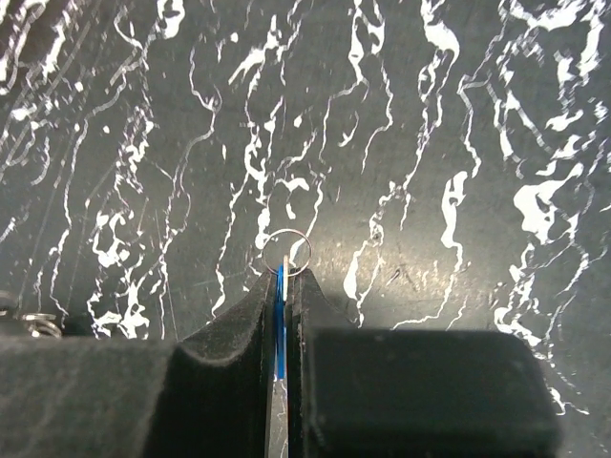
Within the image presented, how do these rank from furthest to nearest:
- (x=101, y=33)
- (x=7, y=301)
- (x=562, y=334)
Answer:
1. (x=101, y=33)
2. (x=7, y=301)
3. (x=562, y=334)

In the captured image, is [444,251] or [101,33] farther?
[101,33]

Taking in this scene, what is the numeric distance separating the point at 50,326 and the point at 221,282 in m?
0.131

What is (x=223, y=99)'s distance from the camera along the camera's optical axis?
288 mm

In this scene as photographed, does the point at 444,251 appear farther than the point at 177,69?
No

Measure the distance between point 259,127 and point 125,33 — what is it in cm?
14.8

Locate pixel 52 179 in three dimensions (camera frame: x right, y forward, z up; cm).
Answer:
(-20.3, 29.7, 4.2)

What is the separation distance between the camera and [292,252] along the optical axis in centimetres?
26.2

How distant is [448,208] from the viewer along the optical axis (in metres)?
0.252

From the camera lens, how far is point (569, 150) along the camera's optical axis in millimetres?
248

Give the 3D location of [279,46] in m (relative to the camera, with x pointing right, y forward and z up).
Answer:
(-0.021, 0.289, 0.144)

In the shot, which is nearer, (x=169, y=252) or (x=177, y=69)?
(x=169, y=252)

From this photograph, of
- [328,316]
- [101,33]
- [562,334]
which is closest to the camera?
[328,316]

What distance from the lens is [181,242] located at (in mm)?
274

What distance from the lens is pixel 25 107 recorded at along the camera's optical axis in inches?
12.27

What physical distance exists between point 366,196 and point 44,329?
9.74 inches

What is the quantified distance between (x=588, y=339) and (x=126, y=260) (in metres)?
0.315

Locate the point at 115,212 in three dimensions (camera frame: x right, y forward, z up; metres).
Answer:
(-0.145, 0.285, 0.015)

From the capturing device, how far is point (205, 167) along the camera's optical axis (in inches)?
11.07

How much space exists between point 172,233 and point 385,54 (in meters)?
0.205

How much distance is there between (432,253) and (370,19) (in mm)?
181

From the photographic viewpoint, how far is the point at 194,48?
299mm

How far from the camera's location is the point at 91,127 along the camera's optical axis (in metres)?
0.300
